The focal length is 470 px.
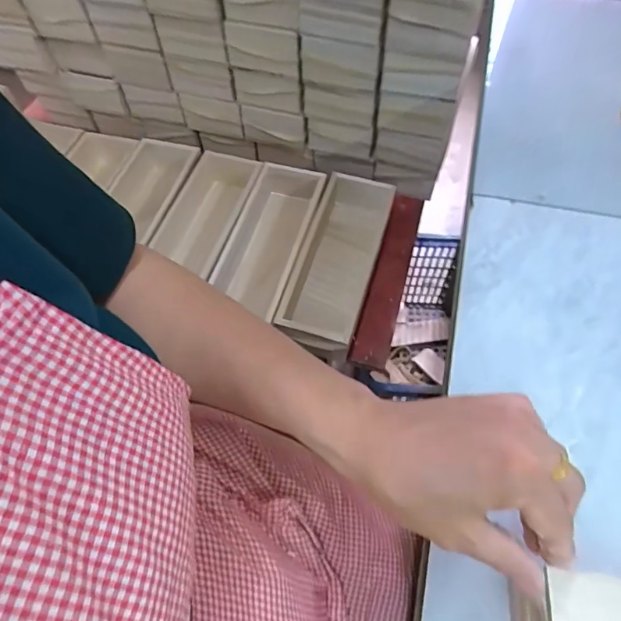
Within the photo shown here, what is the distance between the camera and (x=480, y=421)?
0.240 metres

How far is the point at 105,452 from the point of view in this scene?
0.160m

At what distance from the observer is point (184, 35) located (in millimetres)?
656

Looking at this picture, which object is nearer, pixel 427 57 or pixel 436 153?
pixel 427 57

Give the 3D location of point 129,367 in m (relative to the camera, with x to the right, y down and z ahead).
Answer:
(-0.071, 0.022, 0.184)

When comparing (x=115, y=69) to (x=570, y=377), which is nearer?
(x=570, y=377)

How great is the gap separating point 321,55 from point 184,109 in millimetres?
270

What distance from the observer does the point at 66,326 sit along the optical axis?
162mm

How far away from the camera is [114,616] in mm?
146

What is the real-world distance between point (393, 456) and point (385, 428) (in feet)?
0.049

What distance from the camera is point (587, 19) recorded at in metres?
0.608

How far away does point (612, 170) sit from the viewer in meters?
0.520

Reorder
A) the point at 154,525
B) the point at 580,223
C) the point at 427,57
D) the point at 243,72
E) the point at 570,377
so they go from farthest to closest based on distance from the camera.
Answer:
the point at 243,72, the point at 427,57, the point at 580,223, the point at 570,377, the point at 154,525

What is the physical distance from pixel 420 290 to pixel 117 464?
1.039 meters

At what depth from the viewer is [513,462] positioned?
0.715 ft

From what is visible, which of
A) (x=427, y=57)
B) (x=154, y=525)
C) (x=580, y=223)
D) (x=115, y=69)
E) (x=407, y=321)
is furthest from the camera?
(x=407, y=321)

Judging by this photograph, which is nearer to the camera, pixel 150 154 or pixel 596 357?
pixel 596 357

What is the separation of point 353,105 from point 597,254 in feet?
1.311

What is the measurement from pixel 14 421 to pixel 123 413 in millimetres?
39

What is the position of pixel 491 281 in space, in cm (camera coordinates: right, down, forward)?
(16.0, -2.6, 41.6)

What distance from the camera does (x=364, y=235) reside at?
0.736 metres

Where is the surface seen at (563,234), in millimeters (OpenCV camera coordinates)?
(236, -71, 438)

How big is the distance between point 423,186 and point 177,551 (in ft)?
2.274
